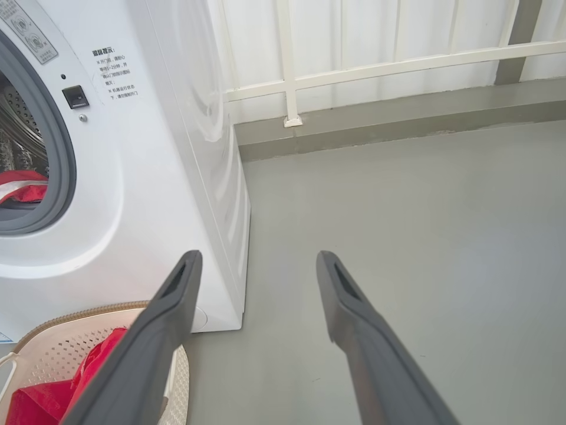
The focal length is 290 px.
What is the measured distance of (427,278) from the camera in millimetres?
599

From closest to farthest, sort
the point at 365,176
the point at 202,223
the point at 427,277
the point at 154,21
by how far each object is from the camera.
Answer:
1. the point at 154,21
2. the point at 202,223
3. the point at 427,277
4. the point at 365,176

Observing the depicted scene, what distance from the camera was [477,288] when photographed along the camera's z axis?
56.5 cm

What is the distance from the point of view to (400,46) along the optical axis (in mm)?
1123

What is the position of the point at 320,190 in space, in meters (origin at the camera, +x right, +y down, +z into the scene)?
(0.116, -0.067, 0.925)

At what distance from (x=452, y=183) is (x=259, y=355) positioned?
698 mm

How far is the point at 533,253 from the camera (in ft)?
2.009

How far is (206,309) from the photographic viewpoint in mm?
487

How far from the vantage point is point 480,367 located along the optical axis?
1.460 feet

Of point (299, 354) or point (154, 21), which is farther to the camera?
point (299, 354)

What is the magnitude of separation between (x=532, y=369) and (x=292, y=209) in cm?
59.6

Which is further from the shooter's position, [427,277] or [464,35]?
[464,35]

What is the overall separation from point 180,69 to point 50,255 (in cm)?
34.7

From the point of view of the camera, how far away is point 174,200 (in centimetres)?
35.2

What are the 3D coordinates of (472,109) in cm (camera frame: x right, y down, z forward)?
(64.6, -34.9, 107.9)

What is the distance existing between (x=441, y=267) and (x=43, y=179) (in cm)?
77.5

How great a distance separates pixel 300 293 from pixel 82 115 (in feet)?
1.587

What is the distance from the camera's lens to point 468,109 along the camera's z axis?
1.083 meters

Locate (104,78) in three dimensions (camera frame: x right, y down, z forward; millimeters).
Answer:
(-170, -129, 269)

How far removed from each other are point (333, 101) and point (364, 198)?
0.619 metres

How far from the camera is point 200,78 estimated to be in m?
0.448

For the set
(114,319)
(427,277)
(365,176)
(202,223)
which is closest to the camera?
(202,223)

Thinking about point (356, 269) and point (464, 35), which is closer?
point (356, 269)
